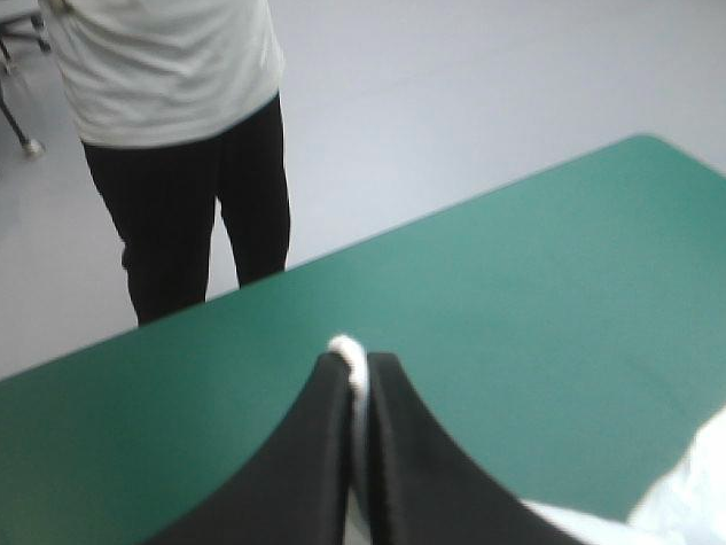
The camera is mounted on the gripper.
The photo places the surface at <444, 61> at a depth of 261 cm.
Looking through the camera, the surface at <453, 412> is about 60 cm away.
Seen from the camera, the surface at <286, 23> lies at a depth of 308 cm.
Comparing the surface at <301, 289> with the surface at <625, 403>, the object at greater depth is the surface at <301, 289>.
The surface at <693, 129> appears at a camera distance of 209 cm.
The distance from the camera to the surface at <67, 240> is 210 cm.
